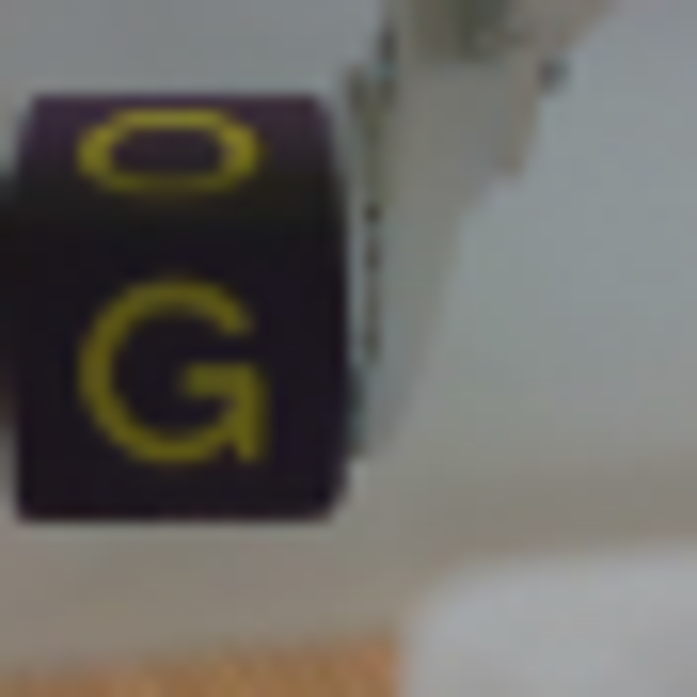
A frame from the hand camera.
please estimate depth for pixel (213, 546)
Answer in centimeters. 35.4 cm.
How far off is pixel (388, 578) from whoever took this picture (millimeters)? 372 mm.
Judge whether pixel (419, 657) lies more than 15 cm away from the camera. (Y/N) Y.
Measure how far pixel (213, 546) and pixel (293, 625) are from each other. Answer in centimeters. 3.6 cm.
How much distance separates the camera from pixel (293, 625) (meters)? 0.378 m.
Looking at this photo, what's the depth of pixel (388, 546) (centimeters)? 36.3 cm.
